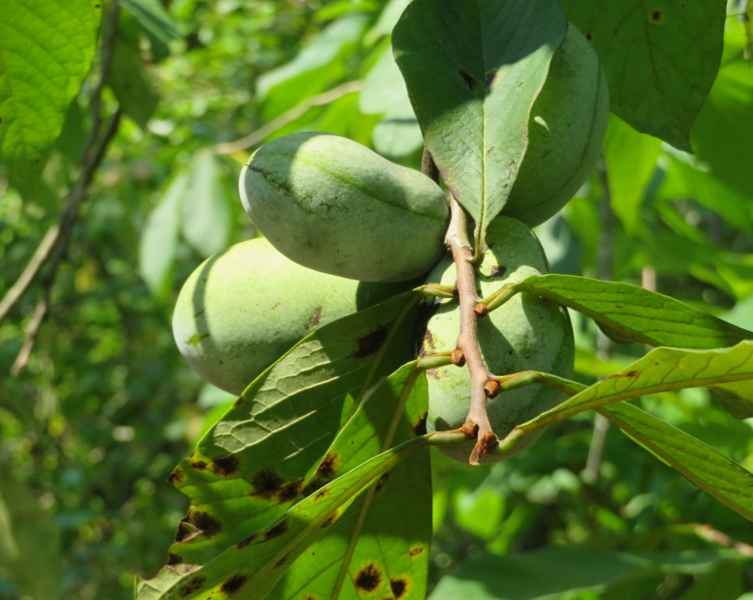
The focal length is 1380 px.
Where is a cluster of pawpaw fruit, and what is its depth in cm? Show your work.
Pixel: (389, 250)
Endpoints: (173, 323), (586, 177)
Span in the image = √((586 - 173)² + (323 - 177)²) = 438 px
Physical span ≈ 16.7 cm
Depth = focal length · physical span / span in the image = 1380 · 16.7 / 438 = 52.6 cm
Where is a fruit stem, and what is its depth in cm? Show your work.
Pixel: (470, 335)
Endpoints: (451, 196), (478, 462)
Span in the image = √((478 - 451)² + (462 - 196)²) = 267 px
Physical span ≈ 9.4 cm
Depth = focal length · physical span / span in the image = 1380 · 9.4 / 267 = 48.6 cm
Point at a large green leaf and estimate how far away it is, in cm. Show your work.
Pixel: (284, 431)
Endpoints: (168, 568), (407, 292)
Span in the image = √((407 - 168)² + (568 - 292)²) = 365 px
Physical span ≈ 13.9 cm
Depth = focal length · physical span / span in the image = 1380 · 13.9 / 365 = 52.6 cm
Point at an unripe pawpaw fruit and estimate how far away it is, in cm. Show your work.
Pixel: (499, 340)
Endpoints: (466, 462), (524, 225)
Span in the image = √((524 - 466)² + (462 - 225)²) = 244 px
Physical span ≈ 8.9 cm
Depth = focal length · physical span / span in the image = 1380 · 8.9 / 244 = 50.3 cm
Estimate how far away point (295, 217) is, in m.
0.499
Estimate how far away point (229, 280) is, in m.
0.546
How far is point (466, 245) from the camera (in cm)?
51.7
